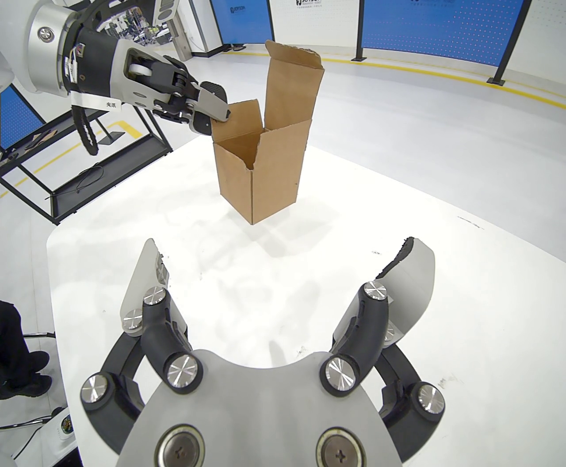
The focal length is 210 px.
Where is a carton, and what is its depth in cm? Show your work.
Position in the image: (260, 172)
Endpoints: (242, 216), (279, 43)
Size in pixels = sqrt((279 - 242)^2 + (216 - 43)^2) = 177 px
Actual size: about 20.7 cm
Depth = focal length * actual size / size in pixels = 210 * 20.7 / 177 = 24.6 cm
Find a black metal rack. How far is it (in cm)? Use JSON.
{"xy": [118, 169], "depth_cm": 133.8}
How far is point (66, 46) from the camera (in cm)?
15.8
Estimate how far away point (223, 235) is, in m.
0.38
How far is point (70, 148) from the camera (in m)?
2.50
